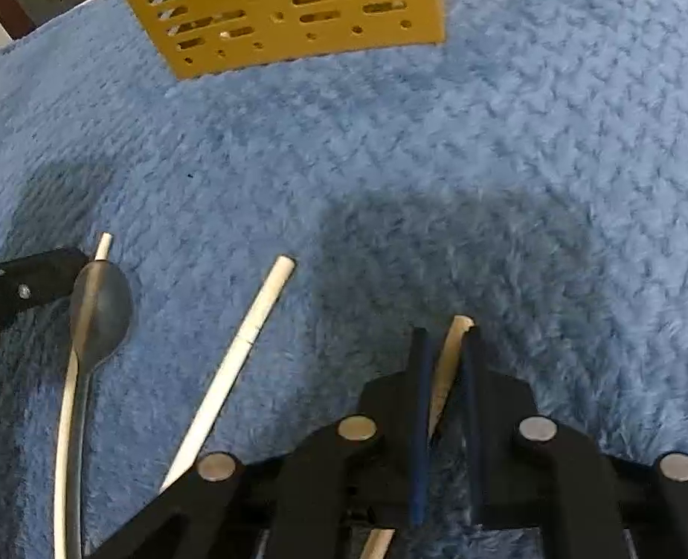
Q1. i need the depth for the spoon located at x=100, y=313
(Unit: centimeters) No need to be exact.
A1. 16 centimeters from the camera.

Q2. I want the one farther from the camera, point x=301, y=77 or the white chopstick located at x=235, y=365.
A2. I think point x=301, y=77.

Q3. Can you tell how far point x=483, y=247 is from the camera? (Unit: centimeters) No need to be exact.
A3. It's about 14 centimeters away.

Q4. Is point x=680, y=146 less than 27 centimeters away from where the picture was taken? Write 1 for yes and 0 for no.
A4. 1

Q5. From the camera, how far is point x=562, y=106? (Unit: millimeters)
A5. It's roughly 147 millimeters from the lens.

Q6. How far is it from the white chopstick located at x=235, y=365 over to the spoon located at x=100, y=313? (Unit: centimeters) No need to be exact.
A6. Looks like 6 centimeters.

